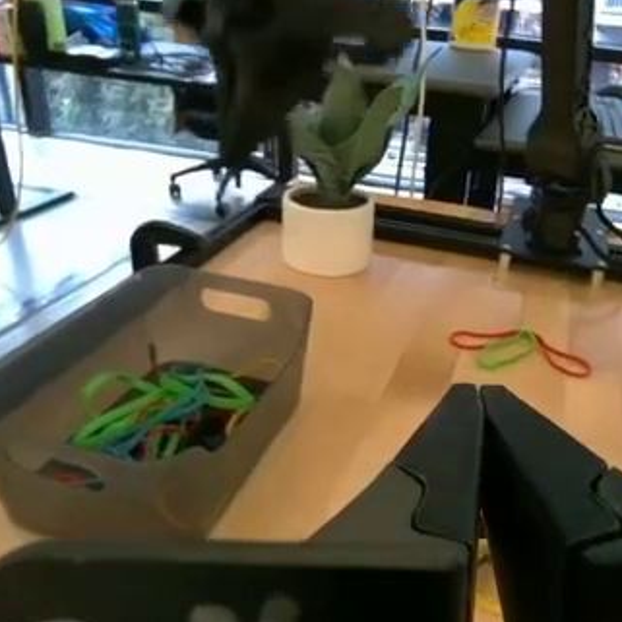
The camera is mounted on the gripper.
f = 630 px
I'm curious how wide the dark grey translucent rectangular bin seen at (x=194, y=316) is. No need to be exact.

8 inches.

